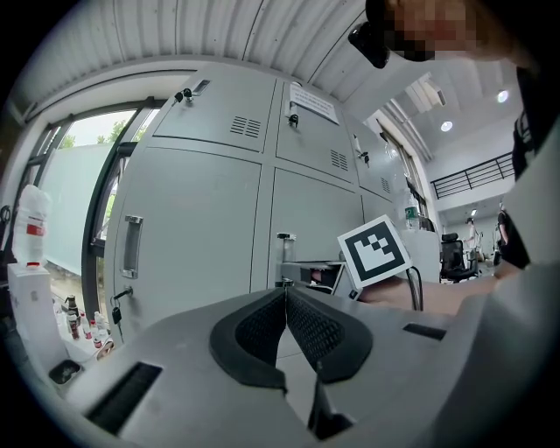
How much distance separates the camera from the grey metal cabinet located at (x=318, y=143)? 354 millimeters
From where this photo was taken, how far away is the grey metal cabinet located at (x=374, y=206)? 408 millimeters
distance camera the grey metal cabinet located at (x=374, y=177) 447 millimeters
